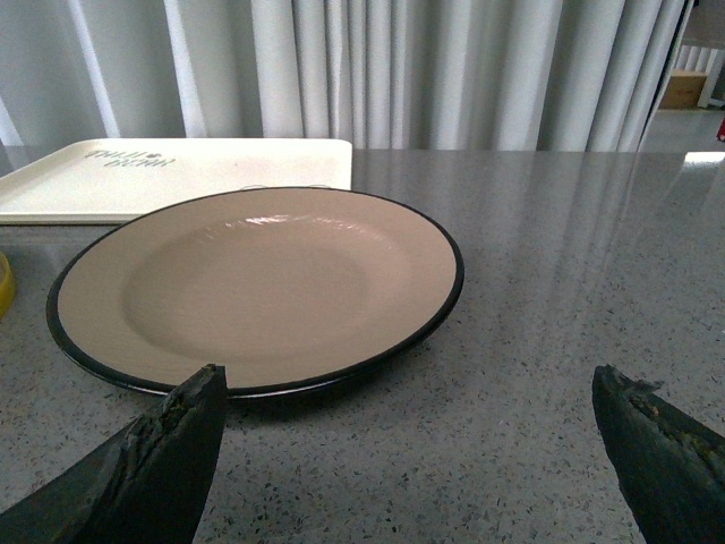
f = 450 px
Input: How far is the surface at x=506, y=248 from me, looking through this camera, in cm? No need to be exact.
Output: approximately 39 cm
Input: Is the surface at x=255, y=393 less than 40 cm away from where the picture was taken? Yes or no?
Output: yes
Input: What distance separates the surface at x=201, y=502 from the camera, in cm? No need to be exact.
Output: approximately 9 cm
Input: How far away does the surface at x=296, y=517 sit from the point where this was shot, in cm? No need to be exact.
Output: approximately 18 cm
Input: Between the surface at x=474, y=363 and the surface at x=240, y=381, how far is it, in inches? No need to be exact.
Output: approximately 5 in
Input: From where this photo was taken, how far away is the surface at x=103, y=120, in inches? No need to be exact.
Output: approximately 26 in
